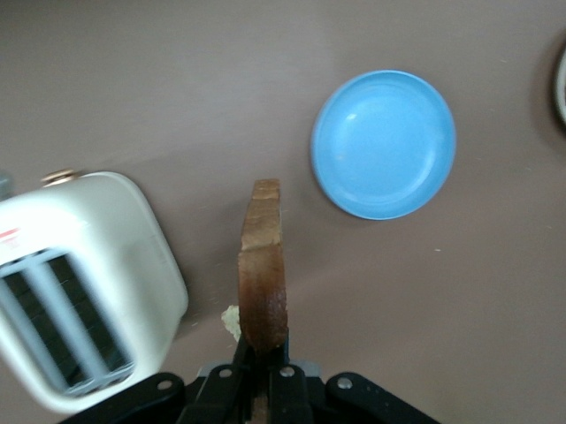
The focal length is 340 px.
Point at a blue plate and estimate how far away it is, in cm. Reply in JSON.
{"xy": [384, 144], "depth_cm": 47.7}
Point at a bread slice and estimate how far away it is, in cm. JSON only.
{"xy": [263, 265], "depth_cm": 14.0}
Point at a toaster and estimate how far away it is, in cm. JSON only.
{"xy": [97, 265], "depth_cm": 30.9}
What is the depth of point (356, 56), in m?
0.46
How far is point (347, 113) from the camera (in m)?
0.46
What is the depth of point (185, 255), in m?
0.48
